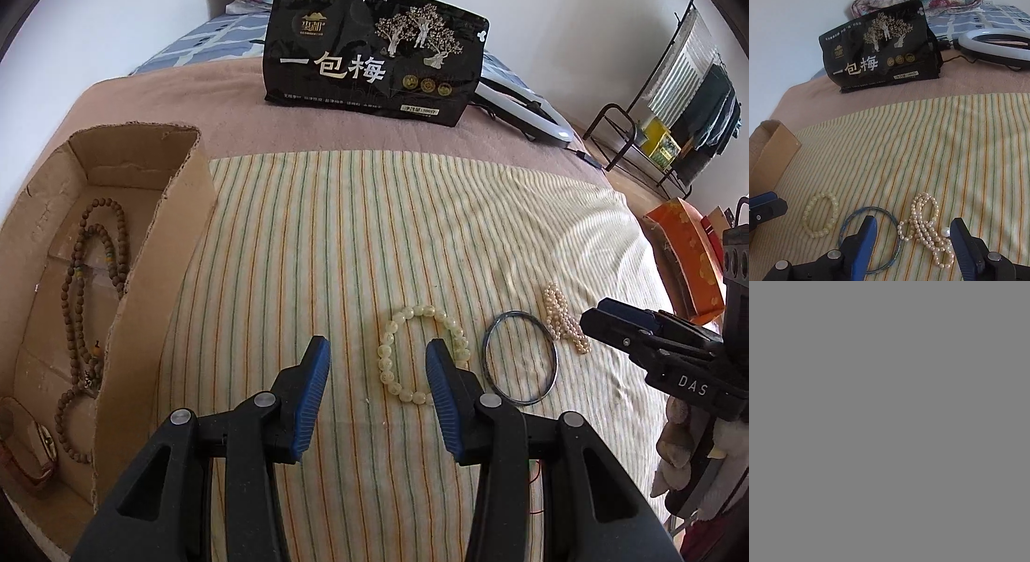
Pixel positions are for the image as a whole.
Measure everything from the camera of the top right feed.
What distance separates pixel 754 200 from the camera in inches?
6.89

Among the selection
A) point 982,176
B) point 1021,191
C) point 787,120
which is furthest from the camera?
point 787,120

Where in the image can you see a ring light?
(1013, 48)

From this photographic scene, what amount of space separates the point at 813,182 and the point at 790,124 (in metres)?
0.271

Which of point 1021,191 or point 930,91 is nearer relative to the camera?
point 1021,191

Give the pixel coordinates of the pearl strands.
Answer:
(930, 230)

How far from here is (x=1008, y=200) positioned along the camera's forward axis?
0.422 ft

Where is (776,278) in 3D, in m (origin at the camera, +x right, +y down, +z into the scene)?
(-0.050, 0.053, 0.048)

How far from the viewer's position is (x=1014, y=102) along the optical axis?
0.200 meters

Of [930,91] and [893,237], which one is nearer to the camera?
[893,237]

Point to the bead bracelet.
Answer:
(819, 217)

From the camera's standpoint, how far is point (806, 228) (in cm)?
19.4

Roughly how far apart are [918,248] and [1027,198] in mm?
109

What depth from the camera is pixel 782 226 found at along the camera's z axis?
21.7 cm

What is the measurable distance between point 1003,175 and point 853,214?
0.159 m

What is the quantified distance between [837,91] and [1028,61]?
1.385ft

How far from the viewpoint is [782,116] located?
522mm

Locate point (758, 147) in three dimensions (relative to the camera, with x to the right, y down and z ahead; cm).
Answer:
(-34.0, 0.0, 38.4)

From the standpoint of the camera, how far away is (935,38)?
0.285 m

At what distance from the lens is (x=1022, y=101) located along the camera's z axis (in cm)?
19.7

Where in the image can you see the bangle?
(897, 250)
